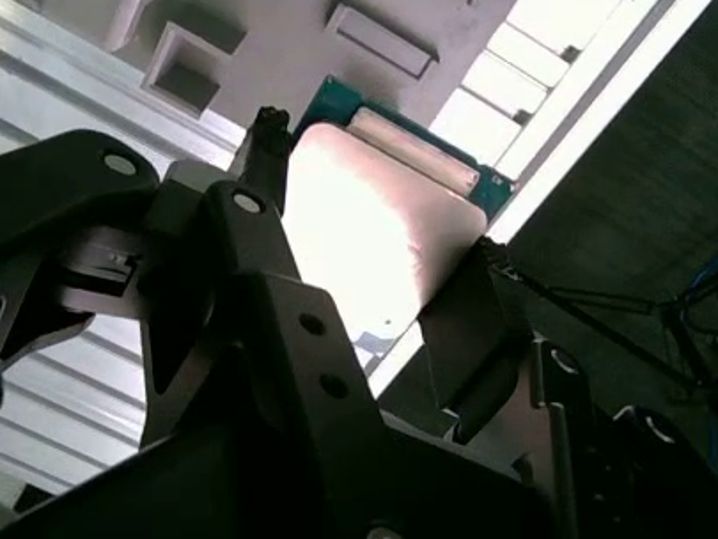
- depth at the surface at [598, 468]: 9.1 centimeters
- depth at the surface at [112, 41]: 22.6 centimeters
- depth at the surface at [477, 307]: 13.9 centimeters
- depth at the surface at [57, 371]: 49.8 centimeters
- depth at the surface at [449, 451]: 8.9 centimeters
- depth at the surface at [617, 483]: 9.0 centimeters
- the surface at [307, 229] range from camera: 14.2 centimeters
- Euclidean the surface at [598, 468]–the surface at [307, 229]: 7.3 centimeters
